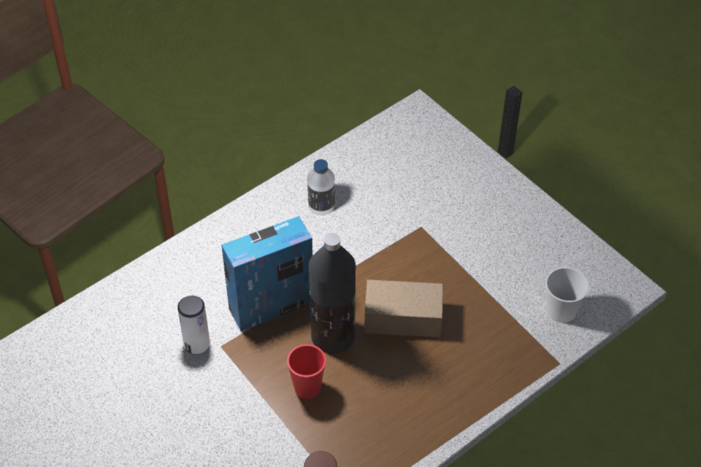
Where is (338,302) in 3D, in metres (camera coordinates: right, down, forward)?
(-0.023, 0.130, 2.416)

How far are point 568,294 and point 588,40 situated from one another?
1.941m

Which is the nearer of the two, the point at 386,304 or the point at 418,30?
the point at 386,304

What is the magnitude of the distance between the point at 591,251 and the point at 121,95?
1.988m

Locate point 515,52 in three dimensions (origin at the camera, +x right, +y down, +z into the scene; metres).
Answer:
(0.557, -0.612, 4.320)

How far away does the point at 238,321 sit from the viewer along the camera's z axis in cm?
256.5

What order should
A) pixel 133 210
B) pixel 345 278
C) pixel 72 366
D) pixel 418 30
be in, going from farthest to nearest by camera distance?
pixel 418 30, pixel 133 210, pixel 72 366, pixel 345 278

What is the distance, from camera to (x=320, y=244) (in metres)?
2.724

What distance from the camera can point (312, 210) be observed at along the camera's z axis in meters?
2.773

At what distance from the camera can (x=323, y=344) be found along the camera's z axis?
8.308 ft

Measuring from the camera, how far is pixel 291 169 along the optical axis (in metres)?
2.858

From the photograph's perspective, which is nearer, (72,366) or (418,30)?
(72,366)

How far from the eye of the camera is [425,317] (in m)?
2.524

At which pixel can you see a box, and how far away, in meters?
(268,272), 2.479 meters

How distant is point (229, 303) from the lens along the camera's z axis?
8.477ft

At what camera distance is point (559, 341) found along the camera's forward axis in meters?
2.572

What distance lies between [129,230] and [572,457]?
1452mm

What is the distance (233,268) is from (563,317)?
676 mm
